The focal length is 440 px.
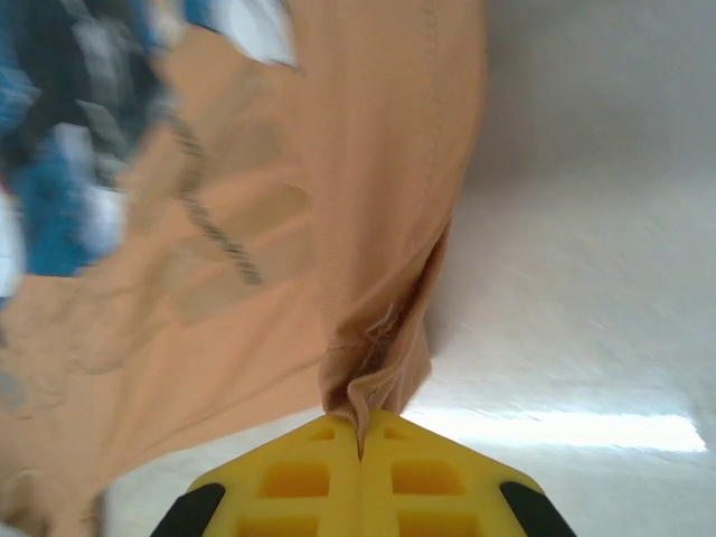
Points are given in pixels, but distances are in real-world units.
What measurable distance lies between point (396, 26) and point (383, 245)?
0.209 ft

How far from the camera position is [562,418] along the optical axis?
0.147m

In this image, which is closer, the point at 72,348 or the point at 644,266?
the point at 644,266

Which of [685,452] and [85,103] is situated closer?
[685,452]

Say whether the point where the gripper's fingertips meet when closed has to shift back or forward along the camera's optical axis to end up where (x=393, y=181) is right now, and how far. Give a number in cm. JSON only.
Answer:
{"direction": "forward", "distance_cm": 3.7}

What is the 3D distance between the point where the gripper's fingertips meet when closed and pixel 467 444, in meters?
0.091

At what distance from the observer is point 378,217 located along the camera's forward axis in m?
0.131

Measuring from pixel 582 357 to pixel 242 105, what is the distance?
0.482 feet

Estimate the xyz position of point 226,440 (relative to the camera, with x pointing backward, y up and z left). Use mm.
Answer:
(-227, -88, 66)

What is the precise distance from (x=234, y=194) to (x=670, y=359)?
15.7cm

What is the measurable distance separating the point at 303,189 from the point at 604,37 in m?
0.099

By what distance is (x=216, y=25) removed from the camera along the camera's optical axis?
0.529 feet

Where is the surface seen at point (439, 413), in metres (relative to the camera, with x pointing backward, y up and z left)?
(-0.169, -0.055, -0.033)

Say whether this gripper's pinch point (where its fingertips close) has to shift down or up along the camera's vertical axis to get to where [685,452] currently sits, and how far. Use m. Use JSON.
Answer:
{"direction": "down", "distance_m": 0.020}

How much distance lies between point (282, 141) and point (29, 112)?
16.4 centimetres

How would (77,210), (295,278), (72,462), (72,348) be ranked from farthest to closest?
1. (72,462)
2. (72,348)
3. (77,210)
4. (295,278)

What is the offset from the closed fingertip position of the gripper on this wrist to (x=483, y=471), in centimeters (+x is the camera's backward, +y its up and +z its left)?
(2.8, 0.5, -1.8)

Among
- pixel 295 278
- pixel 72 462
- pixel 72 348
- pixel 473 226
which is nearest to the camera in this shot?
pixel 473 226

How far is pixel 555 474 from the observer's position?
0.503 ft

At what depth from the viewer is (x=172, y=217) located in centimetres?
19.3

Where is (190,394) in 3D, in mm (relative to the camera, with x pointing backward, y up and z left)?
(-219, -62, 81)

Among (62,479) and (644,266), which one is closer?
(644,266)

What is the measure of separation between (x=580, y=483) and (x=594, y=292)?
0.227 feet

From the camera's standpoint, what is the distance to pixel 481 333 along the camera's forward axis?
15.3cm

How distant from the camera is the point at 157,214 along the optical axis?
198 mm

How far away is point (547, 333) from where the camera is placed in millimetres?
143

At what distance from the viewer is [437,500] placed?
0.192ft
